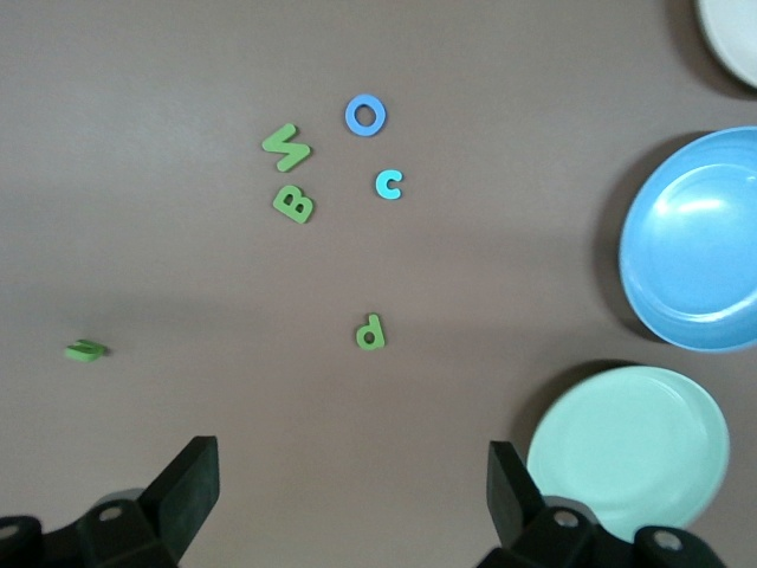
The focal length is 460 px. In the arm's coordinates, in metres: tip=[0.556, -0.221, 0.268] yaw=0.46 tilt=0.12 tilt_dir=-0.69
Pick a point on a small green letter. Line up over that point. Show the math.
Small green letter: at (290, 201)
Spot straight below the gripper: (356, 299)
Error right in the picture ≈ -0.057 m
Error up in the picture ≈ 0.091 m
Picture right, in the arm's axes = (cos(yaw), sin(yaw)) = (cos(0.46), sin(0.46)) = (0.896, 0.444)
Picture up, in the arm's axes = (-sin(yaw), cos(yaw)) = (-0.444, 0.896)
Move = error right × picture right + error up × picture up = -0.057 × (0.896, 0.444) + 0.091 × (-0.444, 0.896) = (-0.091, 0.056) m
Target = tip + move = (0.556, -0.221) + (-0.091, 0.056) = (0.465, -0.165) m
Length of the move = √((-0.091)² + 0.056²) = 0.107 m
Lined up before the move (within 0.02 m)? 0.107 ≥ 0.02, so no
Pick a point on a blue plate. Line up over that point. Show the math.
Blue plate: at (690, 231)
Spot straight below the gripper: (356, 299)
Error right in the picture ≈ 0.310 m
Error up in the picture ≈ 0.058 m
Picture right, in the arm's axes = (cos(yaw), sin(yaw)) = (cos(0.46), sin(0.46)) = (0.896, 0.444)
Picture up, in the arm's axes = (-sin(yaw), cos(yaw)) = (-0.444, 0.896)
Move = error right × picture right + error up × picture up = 0.310 × (0.896, 0.444) + 0.058 × (-0.444, 0.896) = (0.252, 0.190) m
Target = tip + move = (0.556, -0.221) + (0.252, 0.190) = (0.808, -0.031) m
Length of the move = √(0.252² + 0.190²) = 0.316 m
Lined up before the move (within 0.02 m)? 0.316 ≥ 0.02, so no
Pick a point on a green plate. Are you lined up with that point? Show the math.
Green plate: at (632, 444)
Spot straight below the gripper: (356, 299)
Error right in the picture ≈ 0.281 m
Error up in the picture ≈ -0.162 m
Picture right, in the arm's axes = (cos(yaw), sin(yaw)) = (cos(0.46), sin(0.46)) = (0.896, 0.444)
Picture up, in the arm's axes = (-sin(yaw), cos(yaw)) = (-0.444, 0.896)
Move = error right × picture right + error up × picture up = 0.281 × (0.896, 0.444) + (-0.162) × (-0.444, 0.896) = (0.324, -0.020) m
Target = tip + move = (0.556, -0.221) + (0.324, -0.020) = (0.880, -0.241) m
Length of the move = √(0.324² + (-0.020)²) = 0.325 m
Lined up (within 0.02 m)? 0.325 ≥ 0.02, so no
